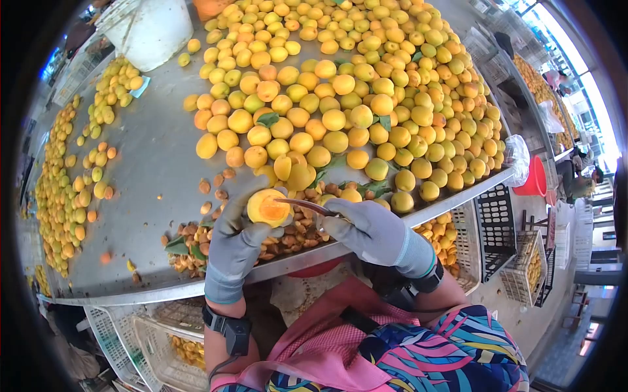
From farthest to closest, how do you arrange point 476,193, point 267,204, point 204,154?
point 476,193
point 204,154
point 267,204

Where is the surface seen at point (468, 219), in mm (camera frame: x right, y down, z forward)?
(562, 64, 629)

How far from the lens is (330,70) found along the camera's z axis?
36.8 centimetres

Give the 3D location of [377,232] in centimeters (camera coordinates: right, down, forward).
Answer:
(5.9, 3.2, 20.8)

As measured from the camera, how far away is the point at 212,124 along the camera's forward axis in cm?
34.4

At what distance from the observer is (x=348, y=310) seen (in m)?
0.369

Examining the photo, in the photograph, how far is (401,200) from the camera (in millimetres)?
377

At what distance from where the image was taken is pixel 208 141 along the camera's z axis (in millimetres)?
331

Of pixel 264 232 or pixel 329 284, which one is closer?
pixel 264 232

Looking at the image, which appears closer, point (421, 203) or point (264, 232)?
point (264, 232)

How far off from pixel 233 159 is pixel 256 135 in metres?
0.062

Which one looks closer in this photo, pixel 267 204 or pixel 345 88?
pixel 267 204

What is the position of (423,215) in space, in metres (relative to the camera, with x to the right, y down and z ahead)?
(0.200, 0.026, 0.368)

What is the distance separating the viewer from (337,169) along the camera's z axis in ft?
1.298

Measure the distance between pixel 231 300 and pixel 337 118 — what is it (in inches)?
13.73

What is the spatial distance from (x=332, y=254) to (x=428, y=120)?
13.71 inches

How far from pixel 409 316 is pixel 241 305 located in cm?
33.7

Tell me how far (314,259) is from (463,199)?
36.4 cm

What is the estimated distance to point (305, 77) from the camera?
1.249ft

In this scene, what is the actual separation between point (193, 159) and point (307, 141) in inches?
10.07

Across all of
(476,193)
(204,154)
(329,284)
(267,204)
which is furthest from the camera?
(329,284)

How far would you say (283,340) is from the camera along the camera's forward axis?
34.0 cm

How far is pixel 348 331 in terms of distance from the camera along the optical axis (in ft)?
1.049
